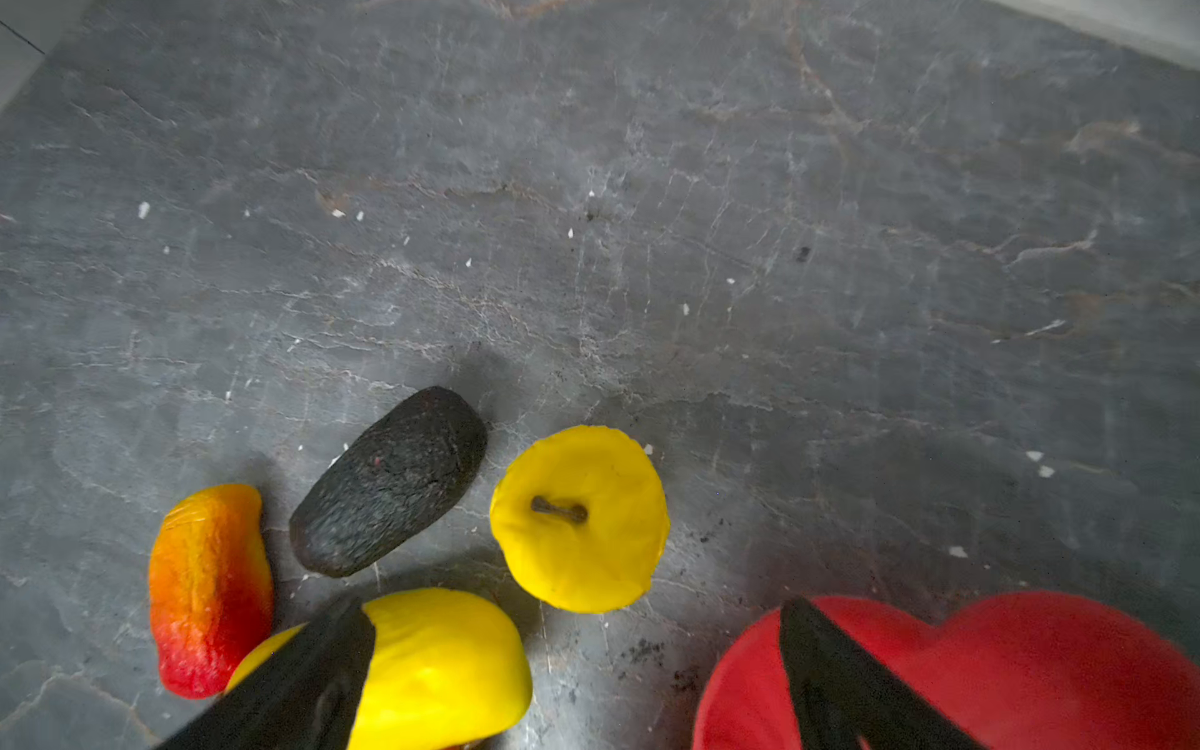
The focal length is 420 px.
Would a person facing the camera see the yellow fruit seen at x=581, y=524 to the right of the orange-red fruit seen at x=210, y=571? no
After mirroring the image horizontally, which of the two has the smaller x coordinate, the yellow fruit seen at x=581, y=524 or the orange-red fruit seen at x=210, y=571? the yellow fruit
